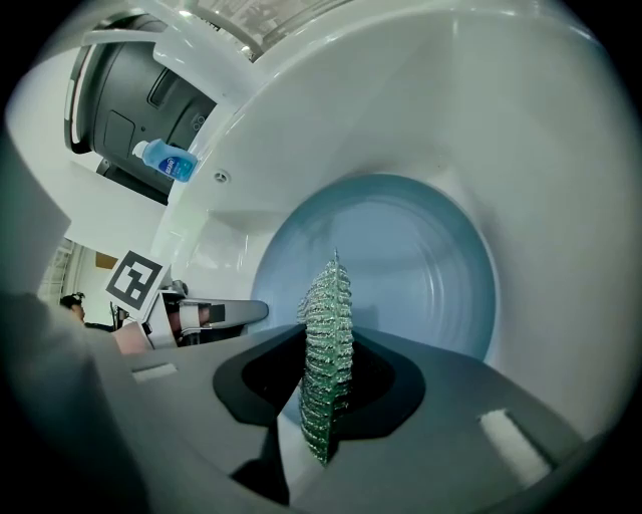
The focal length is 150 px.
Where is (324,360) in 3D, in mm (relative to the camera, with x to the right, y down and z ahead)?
(1, 61, 72)

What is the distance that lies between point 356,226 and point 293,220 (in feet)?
0.293

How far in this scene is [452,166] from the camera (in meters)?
0.104

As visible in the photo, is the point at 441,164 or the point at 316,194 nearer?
the point at 441,164

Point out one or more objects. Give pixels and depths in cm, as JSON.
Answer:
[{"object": "plate", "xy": [421, 261], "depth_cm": 11.4}, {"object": "scrubber", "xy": [327, 346], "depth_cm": 7.6}]

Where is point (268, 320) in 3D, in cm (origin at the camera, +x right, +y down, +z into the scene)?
(-7.5, 9.6, 19.0)

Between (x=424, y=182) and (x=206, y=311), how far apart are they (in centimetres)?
26.6

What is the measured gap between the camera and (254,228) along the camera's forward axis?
0.251 meters

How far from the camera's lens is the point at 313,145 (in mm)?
129

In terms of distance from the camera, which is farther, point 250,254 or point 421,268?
point 250,254

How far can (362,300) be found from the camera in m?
0.139

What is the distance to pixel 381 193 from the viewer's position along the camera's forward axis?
0.144 meters

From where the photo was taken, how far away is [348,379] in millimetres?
70

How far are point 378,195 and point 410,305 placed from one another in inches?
4.38

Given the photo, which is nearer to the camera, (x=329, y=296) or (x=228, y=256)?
(x=329, y=296)

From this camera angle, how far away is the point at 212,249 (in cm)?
23.1

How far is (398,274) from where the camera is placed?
0.125 meters

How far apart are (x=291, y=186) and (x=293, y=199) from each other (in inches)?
0.87
